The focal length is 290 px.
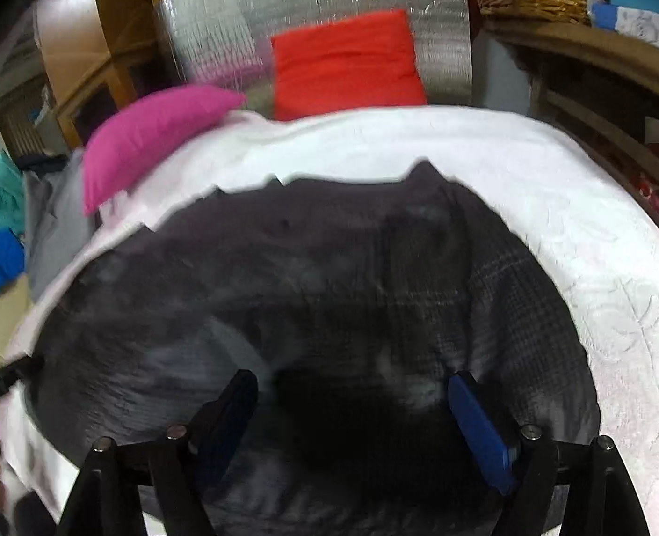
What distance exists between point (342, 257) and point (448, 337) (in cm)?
7.4

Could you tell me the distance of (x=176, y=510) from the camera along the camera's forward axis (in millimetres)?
37

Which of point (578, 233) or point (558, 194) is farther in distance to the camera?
point (558, 194)

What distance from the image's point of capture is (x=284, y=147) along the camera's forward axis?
50.0cm

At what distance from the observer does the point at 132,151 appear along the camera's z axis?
44.3 cm

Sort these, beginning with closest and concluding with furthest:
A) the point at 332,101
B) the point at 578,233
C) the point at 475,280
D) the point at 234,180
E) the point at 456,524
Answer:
the point at 456,524 < the point at 475,280 < the point at 578,233 < the point at 234,180 < the point at 332,101

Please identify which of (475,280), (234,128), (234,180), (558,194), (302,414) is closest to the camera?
(302,414)

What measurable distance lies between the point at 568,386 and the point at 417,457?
71 mm

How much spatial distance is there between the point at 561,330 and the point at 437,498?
0.299ft

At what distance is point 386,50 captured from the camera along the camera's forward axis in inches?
23.82

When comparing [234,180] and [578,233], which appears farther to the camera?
[234,180]

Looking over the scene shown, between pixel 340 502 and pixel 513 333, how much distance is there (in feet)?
0.335

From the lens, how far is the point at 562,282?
184 millimetres

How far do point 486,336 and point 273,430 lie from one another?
101mm

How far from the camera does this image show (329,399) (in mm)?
110

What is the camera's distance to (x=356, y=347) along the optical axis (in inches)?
4.96

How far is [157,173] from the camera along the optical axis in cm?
52.3

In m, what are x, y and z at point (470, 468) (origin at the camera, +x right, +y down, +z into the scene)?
(0.051, 0.074, 0.079)

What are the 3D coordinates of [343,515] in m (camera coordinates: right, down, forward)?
(0.003, 0.091, 0.077)

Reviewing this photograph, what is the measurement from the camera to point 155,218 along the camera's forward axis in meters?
0.459

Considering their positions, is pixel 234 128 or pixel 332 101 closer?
pixel 234 128

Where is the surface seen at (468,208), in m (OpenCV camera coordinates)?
(0.095, -0.043, 0.180)

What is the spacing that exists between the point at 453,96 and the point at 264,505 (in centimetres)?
102.0
